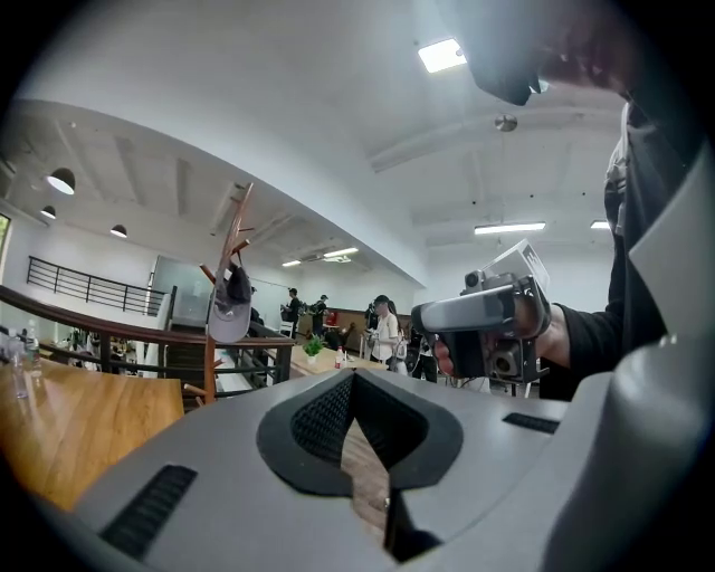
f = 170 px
The wooden coat stand at [234, 239] lies at roughly 51 cm from the camera.
The grey cap at [231, 310] lies at roughly 48 cm from the camera.
The spot at [398, 244] lies at roughly 286 cm from the camera.
The spot at [203, 298] lies at roughly 448 cm from the camera.
The spot at [441, 264] lies at roughly 394 cm from the camera.
